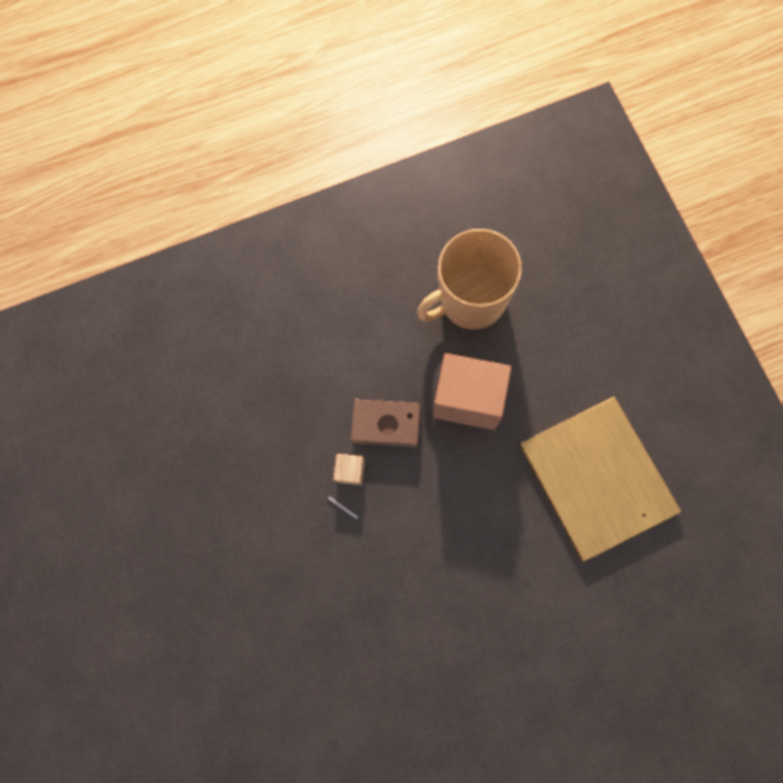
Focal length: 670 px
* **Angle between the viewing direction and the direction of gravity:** 13 degrees
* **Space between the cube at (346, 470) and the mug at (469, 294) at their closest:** 16 cm
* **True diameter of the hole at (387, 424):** 2 cm
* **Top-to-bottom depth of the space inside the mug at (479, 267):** 8 cm
